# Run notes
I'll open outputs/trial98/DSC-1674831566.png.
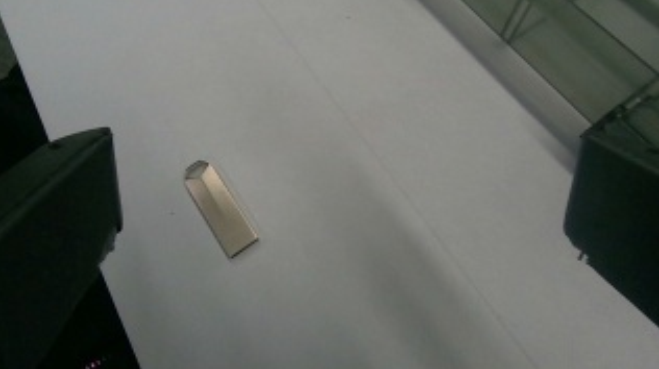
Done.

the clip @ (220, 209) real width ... 14 mm
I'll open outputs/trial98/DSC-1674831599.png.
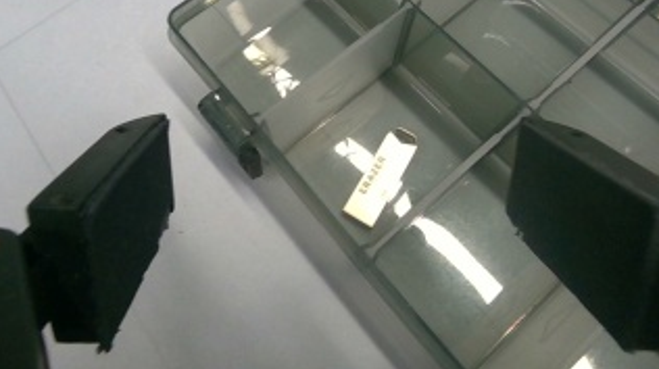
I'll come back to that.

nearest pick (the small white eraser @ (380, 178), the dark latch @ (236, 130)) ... The dark latch
